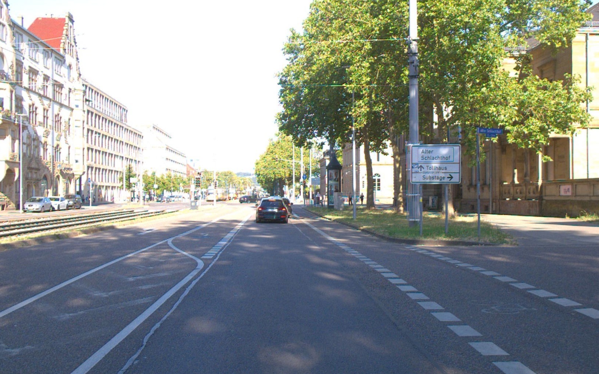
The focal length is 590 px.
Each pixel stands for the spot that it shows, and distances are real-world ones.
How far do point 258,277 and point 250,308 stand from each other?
2824 mm

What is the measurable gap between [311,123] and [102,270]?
43370 millimetres

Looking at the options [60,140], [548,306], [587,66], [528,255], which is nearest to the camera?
[548,306]

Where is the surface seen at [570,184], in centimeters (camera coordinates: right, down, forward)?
(1319, -10, 2873)

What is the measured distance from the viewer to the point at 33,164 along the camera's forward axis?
66255 millimetres

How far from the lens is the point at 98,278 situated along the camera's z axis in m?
10.1

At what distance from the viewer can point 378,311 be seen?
24.0 ft

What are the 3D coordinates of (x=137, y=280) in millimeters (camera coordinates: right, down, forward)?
(-2685, 1481, 9855)

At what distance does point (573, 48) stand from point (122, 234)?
24.8m

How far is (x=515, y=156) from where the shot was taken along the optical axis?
34.8 m

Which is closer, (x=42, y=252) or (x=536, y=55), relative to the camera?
(x=42, y=252)

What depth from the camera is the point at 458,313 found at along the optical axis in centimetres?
720

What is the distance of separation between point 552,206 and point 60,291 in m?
27.2

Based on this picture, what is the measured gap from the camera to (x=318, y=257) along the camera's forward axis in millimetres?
13932

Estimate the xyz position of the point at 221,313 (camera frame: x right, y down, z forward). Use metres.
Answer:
(-0.95, 1.47, 7.26)

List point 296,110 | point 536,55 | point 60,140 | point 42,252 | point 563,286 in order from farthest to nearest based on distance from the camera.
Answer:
1. point 60,140
2. point 296,110
3. point 536,55
4. point 42,252
5. point 563,286

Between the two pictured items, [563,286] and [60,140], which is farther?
[60,140]

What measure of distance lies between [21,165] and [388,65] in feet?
126

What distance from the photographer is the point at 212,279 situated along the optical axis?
398 inches

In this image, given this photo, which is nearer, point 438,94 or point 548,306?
point 548,306

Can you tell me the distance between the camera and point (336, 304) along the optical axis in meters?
7.78

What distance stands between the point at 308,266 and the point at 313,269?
0.57 meters

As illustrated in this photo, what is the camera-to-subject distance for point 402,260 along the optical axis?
13.0 meters
